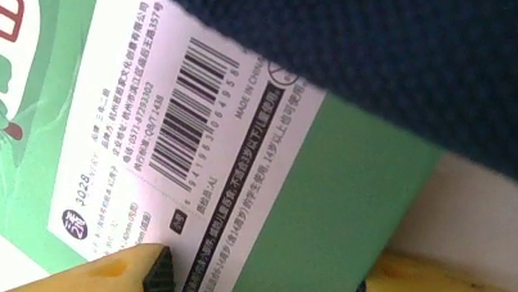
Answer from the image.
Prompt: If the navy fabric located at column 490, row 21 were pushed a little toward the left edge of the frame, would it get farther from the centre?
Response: No

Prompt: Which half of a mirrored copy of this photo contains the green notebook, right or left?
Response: Right

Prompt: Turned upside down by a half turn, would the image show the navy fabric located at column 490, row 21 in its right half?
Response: No

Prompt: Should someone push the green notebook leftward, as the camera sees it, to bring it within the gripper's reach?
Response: No

